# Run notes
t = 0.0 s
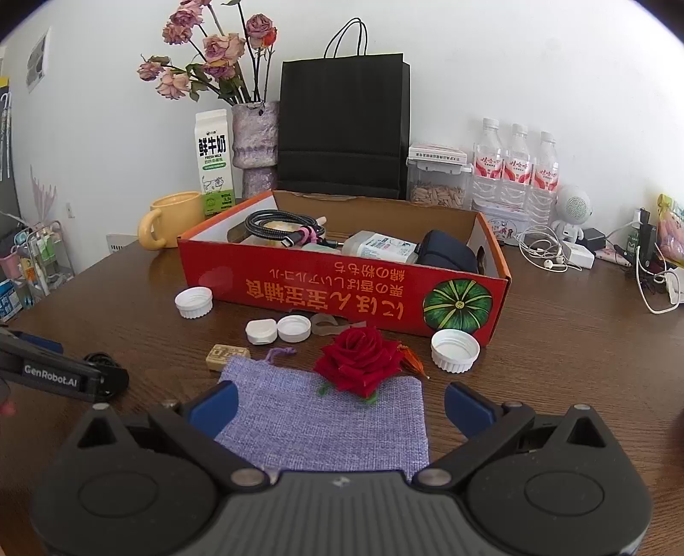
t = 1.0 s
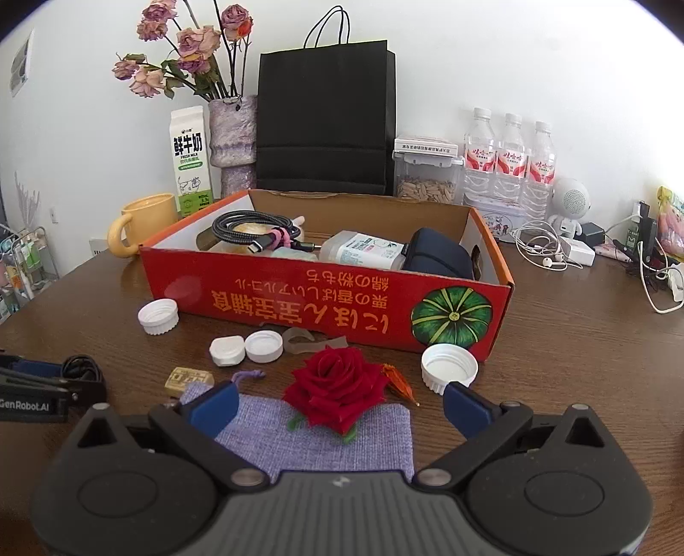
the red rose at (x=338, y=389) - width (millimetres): 47
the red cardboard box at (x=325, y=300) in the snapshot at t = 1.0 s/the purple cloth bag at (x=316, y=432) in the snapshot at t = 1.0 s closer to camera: purple cloth bag
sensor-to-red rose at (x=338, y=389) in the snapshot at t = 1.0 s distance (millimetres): 171
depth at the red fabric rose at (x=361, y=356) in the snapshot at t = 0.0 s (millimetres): 209
